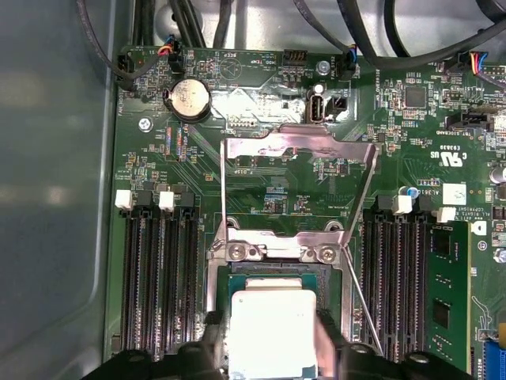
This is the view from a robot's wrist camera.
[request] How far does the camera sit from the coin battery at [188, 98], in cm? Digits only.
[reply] 16.3
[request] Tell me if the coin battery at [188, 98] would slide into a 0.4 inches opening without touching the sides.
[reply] Nope.
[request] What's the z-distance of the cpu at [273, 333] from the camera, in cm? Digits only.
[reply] 15.4
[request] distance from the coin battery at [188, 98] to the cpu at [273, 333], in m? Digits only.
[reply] 0.126
